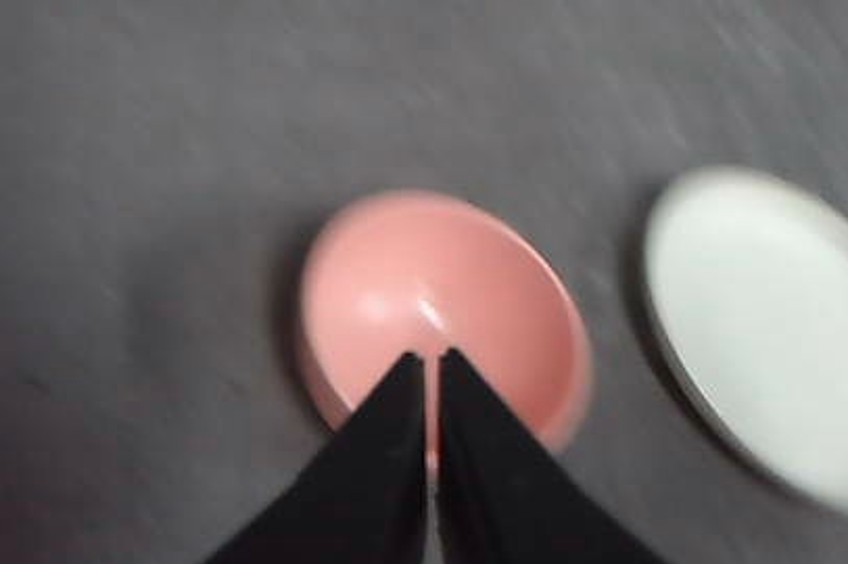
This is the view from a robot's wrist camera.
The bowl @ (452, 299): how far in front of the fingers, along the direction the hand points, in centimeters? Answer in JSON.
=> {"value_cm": 27.1}
